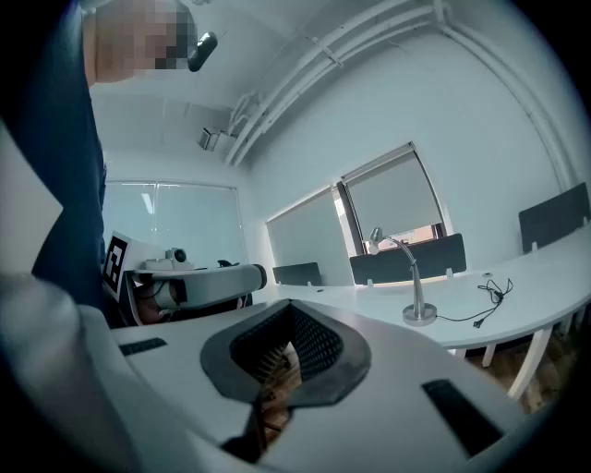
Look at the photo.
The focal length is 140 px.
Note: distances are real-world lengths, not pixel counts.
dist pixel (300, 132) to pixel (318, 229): 1.22 metres
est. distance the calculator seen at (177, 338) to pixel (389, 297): calculator not found
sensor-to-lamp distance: 0.43 metres
